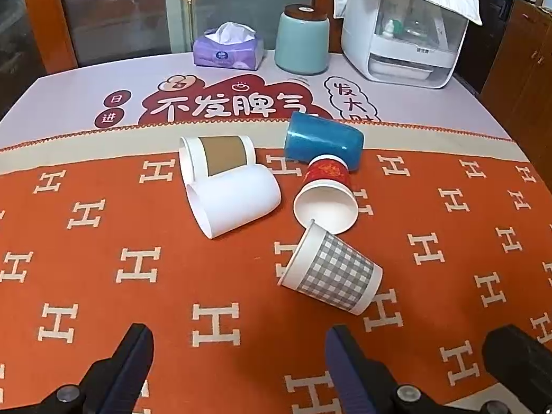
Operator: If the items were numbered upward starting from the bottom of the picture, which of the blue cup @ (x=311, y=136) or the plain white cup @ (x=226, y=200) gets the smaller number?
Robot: the plain white cup
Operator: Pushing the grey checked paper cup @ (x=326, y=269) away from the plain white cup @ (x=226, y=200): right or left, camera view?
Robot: right
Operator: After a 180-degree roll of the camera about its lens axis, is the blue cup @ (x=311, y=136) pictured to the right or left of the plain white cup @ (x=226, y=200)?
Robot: left
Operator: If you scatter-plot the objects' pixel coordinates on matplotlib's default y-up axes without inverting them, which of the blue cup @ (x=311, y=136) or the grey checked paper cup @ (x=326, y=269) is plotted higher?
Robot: the grey checked paper cup
